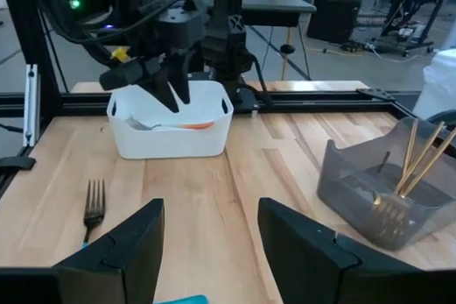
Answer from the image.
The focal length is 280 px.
The left-right offset of the dark fork with respect to the end effector is 13.3 cm to the left.
To be level with the dark fork, the gripper must still advance 22.4 cm.
